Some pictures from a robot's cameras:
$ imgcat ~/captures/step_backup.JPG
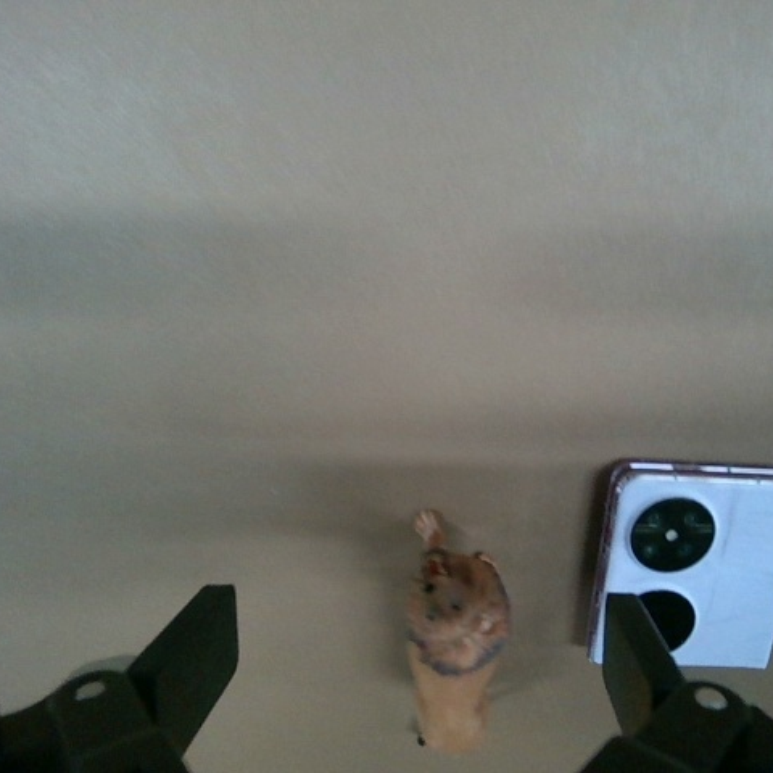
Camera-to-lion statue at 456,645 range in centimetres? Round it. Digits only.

18

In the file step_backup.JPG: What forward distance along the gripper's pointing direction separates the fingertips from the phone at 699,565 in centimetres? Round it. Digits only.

7

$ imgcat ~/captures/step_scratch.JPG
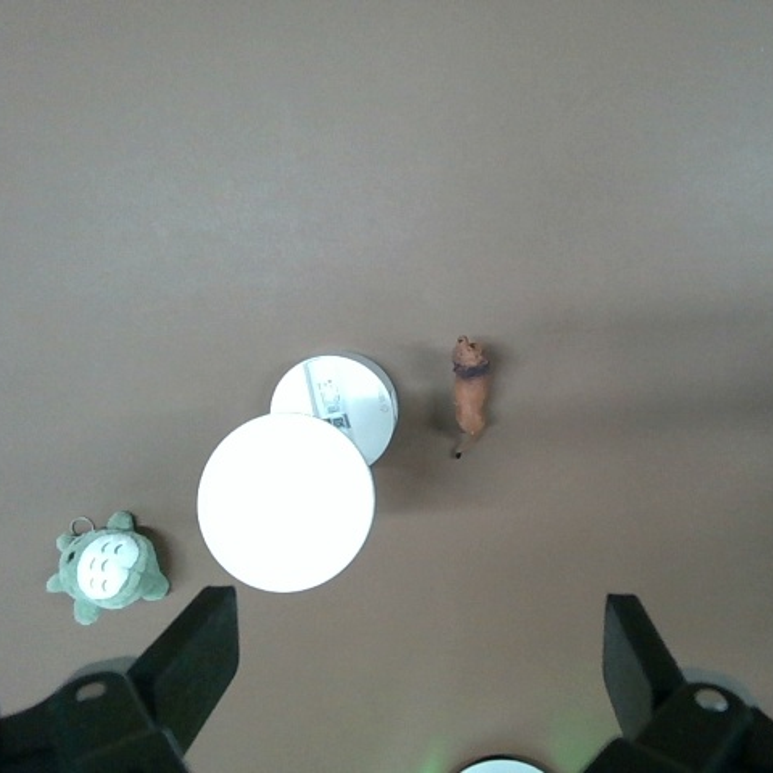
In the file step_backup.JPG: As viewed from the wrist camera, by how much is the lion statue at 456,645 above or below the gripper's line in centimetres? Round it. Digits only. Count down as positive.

+1

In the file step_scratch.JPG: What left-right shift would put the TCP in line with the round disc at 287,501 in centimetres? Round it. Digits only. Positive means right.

-10

